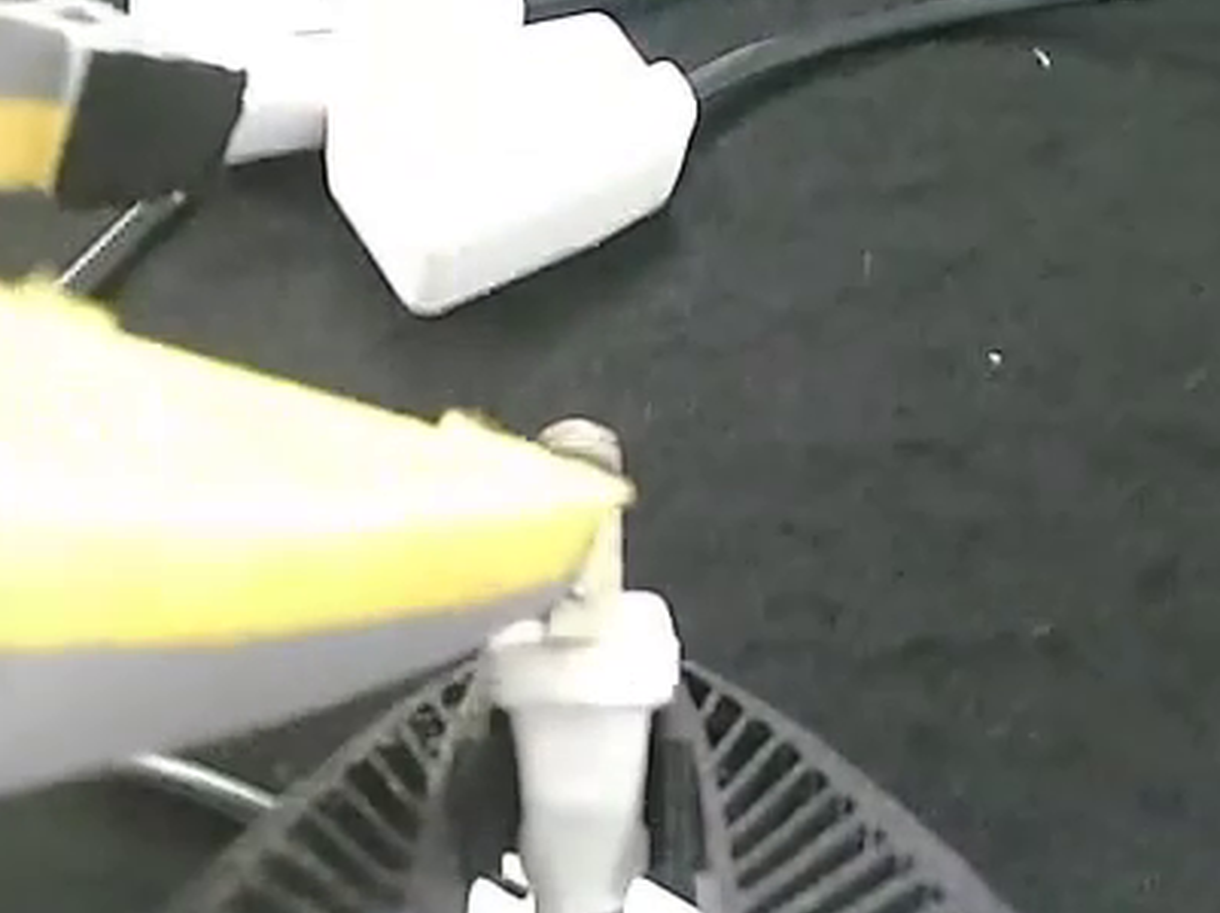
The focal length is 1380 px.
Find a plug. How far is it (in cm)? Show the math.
Pixel: (476, 171)
Edge pixels: (342, 208), (664, 64)
Size in the image = √((664 - 342)² + (208 - 64)²) = 353 px
True size ≈ 5.3 cm
Distance = focal length × true size / size in the image = 1380 × 5.3 / 353 = 20.7 cm
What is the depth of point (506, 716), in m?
0.113
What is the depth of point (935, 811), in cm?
18.7
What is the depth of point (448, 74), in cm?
19.9
